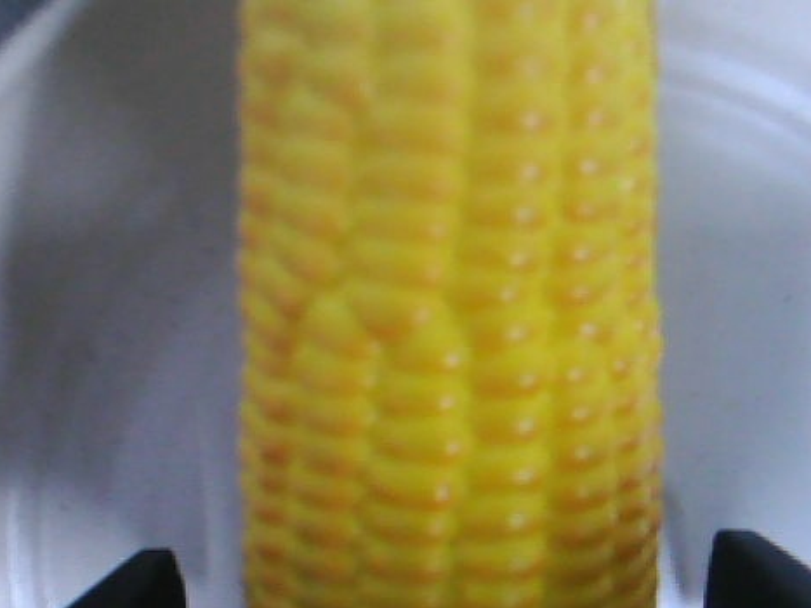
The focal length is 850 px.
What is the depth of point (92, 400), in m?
0.122
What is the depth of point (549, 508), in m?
0.080
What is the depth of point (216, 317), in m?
0.121
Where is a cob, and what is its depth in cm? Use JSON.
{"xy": [450, 443], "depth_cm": 7.7}
